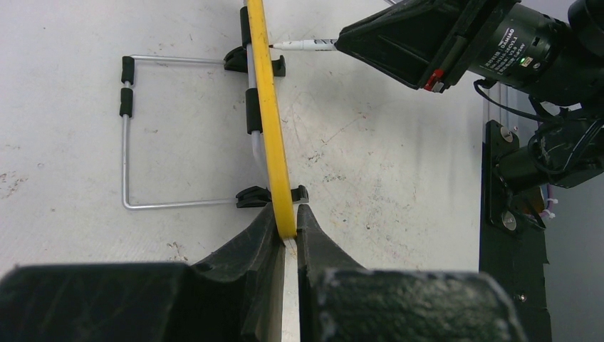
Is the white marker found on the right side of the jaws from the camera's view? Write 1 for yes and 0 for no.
1
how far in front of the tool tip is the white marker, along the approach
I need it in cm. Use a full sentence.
The along-axis distance from the fingertips to the white marker works out to 18.6 cm.
